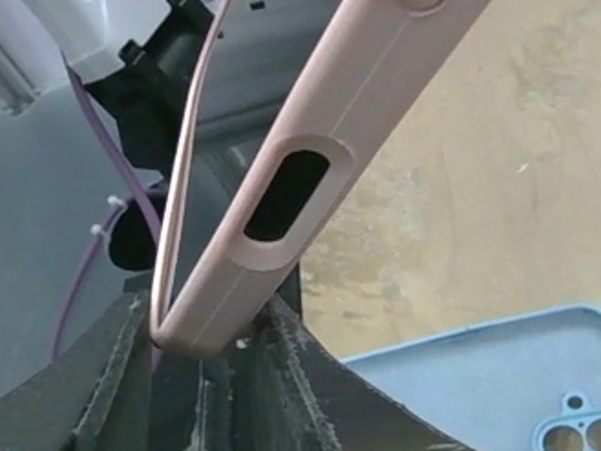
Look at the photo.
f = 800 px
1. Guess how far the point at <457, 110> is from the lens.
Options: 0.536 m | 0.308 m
0.536 m
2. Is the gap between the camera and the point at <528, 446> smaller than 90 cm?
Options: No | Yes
Yes
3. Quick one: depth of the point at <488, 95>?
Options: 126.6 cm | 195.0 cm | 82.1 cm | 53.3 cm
53.3 cm
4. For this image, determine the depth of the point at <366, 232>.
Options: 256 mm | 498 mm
498 mm
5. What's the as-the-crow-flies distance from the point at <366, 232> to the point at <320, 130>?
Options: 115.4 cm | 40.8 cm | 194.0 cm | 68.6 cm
40.8 cm
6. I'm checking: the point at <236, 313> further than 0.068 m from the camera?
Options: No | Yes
Yes
